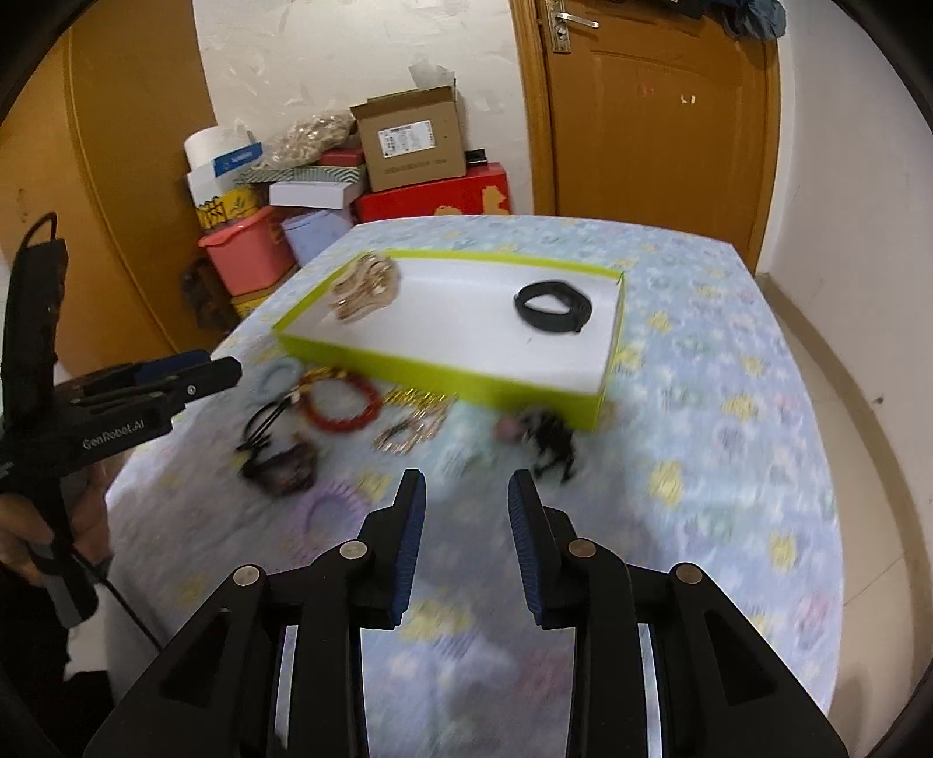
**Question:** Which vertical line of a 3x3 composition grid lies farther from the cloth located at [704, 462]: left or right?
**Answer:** Left

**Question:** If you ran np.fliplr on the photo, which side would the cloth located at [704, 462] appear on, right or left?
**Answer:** Left

